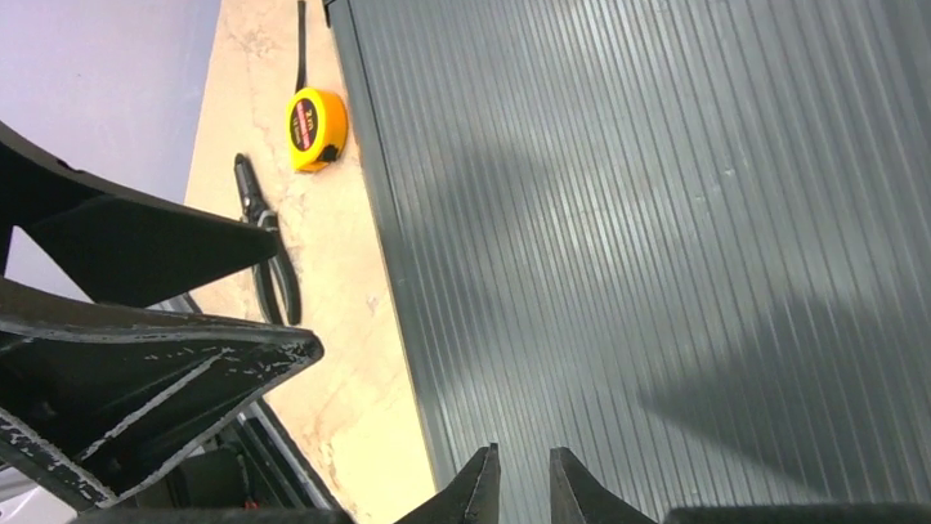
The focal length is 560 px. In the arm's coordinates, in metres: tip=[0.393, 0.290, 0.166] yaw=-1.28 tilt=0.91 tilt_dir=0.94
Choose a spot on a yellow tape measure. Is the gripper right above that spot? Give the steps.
Yellow tape measure: at (316, 111)
Where the gripper would land: (623, 410)
Gap right in the image ≈ -0.298 m
Gap up in the image ≈ 0.172 m
Image right, in the arm's axes = (cos(yaw), sin(yaw)) = (cos(-1.28), sin(-1.28)) = (0.287, -0.958)
Image up, in the arm's axes = (-sin(yaw), cos(yaw)) = (0.958, 0.287)
Move = gap right · image right + gap up · image up = -0.298 · (0.287, -0.958) + 0.172 · (0.958, 0.287) = (0.079, 0.335) m
Goal = tip + move = (0.393, 0.290) + (0.079, 0.335) = (0.472, 0.625) m
Distance to move = √(0.079² + 0.335²) = 0.344 m
Lined up (within 0.02 m)? 0.344 ≥ 0.02, so no
